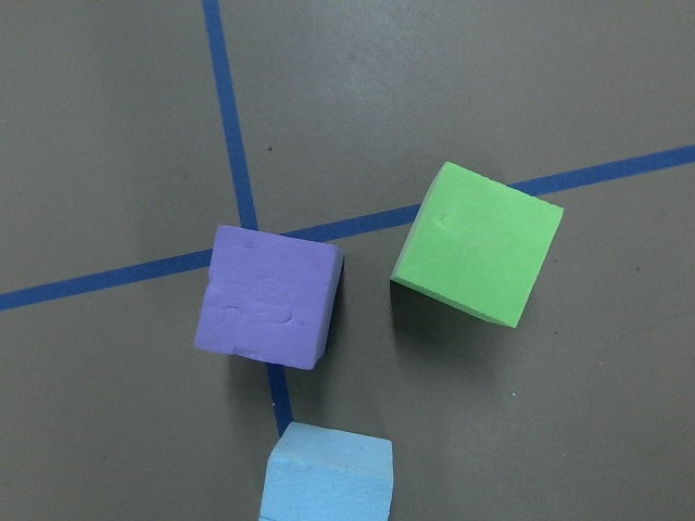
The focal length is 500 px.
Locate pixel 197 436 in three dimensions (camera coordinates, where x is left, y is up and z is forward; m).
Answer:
(0.079, -0.093, 0.261)

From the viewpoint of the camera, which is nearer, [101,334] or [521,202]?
[521,202]

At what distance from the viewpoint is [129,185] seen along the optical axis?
0.271m

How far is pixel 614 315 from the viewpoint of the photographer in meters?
0.261

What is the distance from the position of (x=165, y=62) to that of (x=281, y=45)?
64 millimetres

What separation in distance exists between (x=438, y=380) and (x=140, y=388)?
15.6 cm

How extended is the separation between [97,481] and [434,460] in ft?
0.578

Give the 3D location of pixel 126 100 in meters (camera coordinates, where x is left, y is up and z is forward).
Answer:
(0.121, 0.087, 0.274)

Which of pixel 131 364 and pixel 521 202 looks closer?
pixel 521 202

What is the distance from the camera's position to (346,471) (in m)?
0.199

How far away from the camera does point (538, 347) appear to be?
0.855ft

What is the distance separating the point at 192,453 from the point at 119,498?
0.045 metres

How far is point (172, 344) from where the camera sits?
26.5 cm

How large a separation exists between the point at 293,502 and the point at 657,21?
303mm

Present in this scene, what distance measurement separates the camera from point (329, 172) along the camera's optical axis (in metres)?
0.269

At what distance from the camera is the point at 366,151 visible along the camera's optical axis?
0.884 feet

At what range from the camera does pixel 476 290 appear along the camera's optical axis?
0.206 metres

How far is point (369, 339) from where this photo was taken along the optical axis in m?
0.263

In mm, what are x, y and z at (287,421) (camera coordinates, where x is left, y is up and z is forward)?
(32, -85, 261)

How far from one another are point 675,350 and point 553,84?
0.154 m
